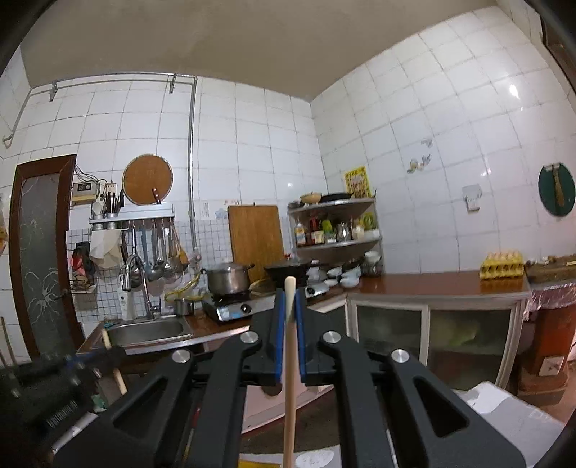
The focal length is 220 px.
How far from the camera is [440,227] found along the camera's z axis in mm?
1317

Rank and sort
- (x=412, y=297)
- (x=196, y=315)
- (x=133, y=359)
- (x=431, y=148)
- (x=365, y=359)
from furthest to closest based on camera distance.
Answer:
(x=431, y=148)
(x=196, y=315)
(x=412, y=297)
(x=133, y=359)
(x=365, y=359)

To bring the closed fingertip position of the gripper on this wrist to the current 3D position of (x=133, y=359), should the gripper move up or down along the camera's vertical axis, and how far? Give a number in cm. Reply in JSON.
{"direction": "down", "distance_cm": 51.1}

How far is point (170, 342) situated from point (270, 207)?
1276 mm

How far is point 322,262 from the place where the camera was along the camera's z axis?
1.981m

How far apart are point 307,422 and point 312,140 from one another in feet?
8.040

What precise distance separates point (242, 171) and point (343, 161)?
965mm

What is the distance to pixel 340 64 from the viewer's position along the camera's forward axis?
1628 millimetres

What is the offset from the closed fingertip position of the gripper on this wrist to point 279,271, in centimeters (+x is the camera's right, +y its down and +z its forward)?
(-5.6, 18.2, 122.9)

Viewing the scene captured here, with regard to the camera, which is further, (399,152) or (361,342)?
(399,152)

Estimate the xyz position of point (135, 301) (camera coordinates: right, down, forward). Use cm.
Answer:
(-97.2, 40.9, 111.6)

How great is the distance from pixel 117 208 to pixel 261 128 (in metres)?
1.393

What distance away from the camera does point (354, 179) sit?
1.926 m

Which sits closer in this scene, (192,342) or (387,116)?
(192,342)

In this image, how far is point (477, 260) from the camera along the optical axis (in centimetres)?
108.1

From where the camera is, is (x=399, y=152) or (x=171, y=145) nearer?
(x=171, y=145)

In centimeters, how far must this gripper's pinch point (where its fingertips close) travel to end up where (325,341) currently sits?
5.9

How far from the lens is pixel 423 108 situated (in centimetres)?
125.9

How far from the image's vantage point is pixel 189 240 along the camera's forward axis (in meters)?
1.387

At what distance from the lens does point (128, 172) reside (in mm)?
1160

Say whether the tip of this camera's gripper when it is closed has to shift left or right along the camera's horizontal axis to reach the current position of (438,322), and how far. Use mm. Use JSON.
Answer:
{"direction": "right", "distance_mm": 756}

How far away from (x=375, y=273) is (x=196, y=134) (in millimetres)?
1805

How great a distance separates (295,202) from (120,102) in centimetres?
174.6

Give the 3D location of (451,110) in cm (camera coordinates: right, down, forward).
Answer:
(117.4, -91.0, 107.8)

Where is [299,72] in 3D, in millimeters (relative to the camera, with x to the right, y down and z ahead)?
(103, -1597, 1738)

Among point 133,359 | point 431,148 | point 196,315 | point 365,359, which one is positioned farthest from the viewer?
point 431,148

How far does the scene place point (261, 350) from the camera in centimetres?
7.2
